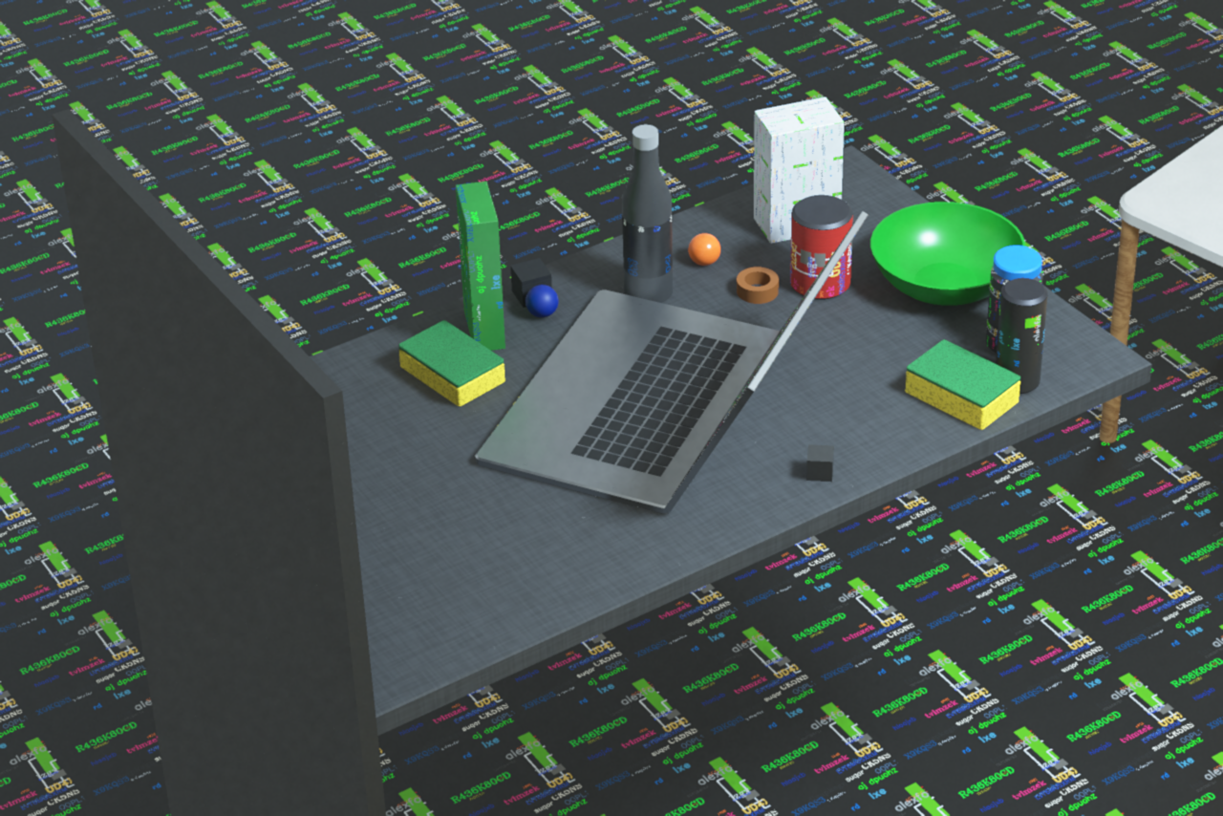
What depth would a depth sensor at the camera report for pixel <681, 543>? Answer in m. 3.10 meters.
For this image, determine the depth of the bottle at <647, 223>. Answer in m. 3.39 meters.
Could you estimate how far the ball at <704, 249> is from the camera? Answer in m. Roughly 3.50 meters.
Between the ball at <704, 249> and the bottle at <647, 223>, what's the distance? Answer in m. roughly 0.13 meters
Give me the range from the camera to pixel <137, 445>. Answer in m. Roughly 3.20 meters.
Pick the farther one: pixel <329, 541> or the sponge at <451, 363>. Farther: the sponge at <451, 363>
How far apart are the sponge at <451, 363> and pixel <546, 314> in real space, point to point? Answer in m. Somewhere around 0.17 meters.
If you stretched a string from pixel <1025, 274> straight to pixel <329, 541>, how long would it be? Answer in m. Just about 0.96 meters.
